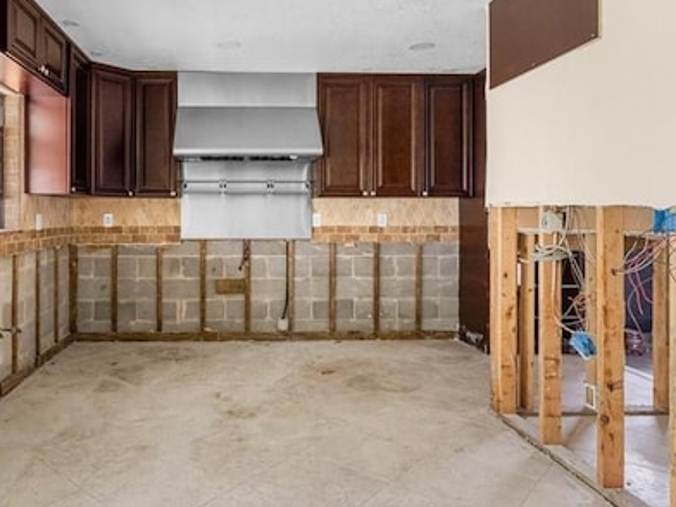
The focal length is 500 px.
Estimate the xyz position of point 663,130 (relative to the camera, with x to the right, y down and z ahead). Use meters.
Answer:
(1.09, -0.43, 1.89)

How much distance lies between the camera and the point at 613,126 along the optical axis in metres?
2.12

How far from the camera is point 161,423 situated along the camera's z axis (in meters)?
2.74

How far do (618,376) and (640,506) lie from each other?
0.48 metres

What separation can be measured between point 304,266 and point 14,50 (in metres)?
2.93

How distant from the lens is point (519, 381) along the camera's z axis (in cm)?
329

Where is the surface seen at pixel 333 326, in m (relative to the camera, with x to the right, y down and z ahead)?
(-0.07, 0.66, 4.70)

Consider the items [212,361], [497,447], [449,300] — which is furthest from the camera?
[449,300]

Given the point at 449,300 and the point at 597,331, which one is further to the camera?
the point at 449,300

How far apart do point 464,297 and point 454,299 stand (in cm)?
14

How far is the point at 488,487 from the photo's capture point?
91.9 inches

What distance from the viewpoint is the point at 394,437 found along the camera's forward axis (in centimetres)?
277

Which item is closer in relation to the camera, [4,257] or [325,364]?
[4,257]

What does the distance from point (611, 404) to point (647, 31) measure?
148cm

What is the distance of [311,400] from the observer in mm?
3215

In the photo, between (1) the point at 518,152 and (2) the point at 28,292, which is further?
(2) the point at 28,292

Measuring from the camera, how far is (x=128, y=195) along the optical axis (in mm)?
3960

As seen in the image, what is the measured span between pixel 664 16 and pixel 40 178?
11.4ft

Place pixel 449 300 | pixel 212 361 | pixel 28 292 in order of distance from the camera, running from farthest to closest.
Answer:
pixel 449 300, pixel 212 361, pixel 28 292

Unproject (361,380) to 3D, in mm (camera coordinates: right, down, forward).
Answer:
(136, 881, 3655)

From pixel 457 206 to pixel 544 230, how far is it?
212 cm

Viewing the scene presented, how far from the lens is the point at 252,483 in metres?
2.20

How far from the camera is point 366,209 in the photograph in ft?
15.5
